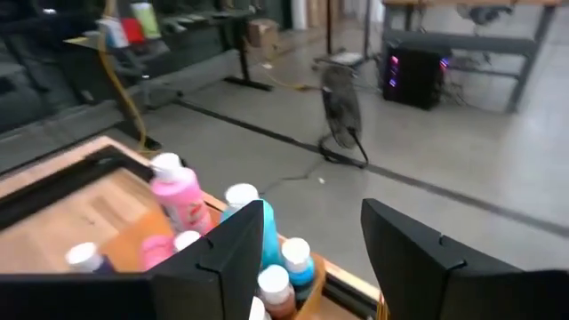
Prompt: Estimate the real-world distance between point column 159, row 230 and point column 76, row 108. No need to be exact. Write numbers in words.
Response: three hundred thirty-eight centimetres

Prompt: Which of point column 554, row 204 and point column 190, row 98 is at the greater distance from the camera?
Response: point column 190, row 98

Prompt: What's the difference between how far point column 76, row 108 is and how far point column 159, row 230 is from the camera? No need to be exact. Write numbers in words.
Response: two hundred sixty centimetres

Prompt: Tell me the distance from the camera to point column 333, row 58. No need to be exact. Write numbers in words.
Response: three hundred twenty-eight centimetres

Prompt: Which is more close to camera, point column 397, row 29 or point column 258, row 34?
Response: point column 397, row 29

